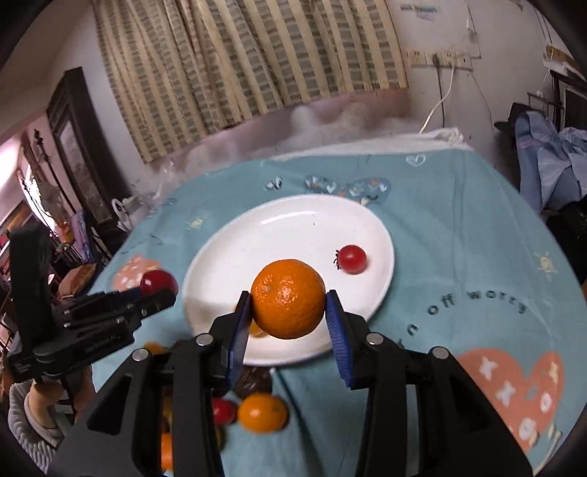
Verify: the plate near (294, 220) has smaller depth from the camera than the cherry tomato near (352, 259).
Nope.
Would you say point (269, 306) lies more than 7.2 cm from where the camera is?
Yep.
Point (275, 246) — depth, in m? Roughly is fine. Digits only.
0.32
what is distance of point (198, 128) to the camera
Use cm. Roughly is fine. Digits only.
91
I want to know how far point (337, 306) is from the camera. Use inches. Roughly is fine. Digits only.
4
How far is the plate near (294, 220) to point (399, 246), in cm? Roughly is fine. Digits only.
17
